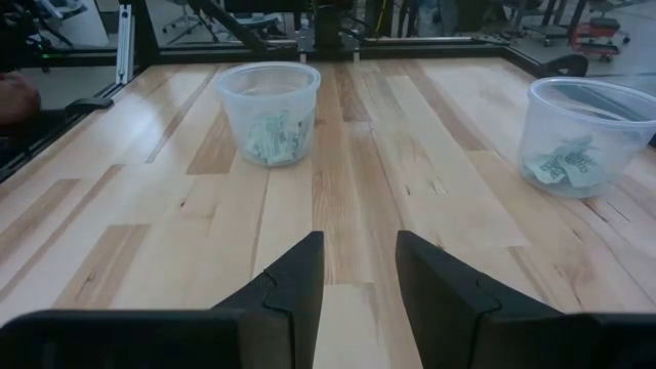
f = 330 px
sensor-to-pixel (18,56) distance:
0.68m.
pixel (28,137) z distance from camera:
0.41m.
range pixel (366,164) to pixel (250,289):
0.31m.
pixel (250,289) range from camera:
0.07m.
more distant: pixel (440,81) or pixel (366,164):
Pixel (440,81).
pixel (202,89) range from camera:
0.56m.
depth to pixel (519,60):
0.64m.
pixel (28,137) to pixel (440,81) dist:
0.61m.
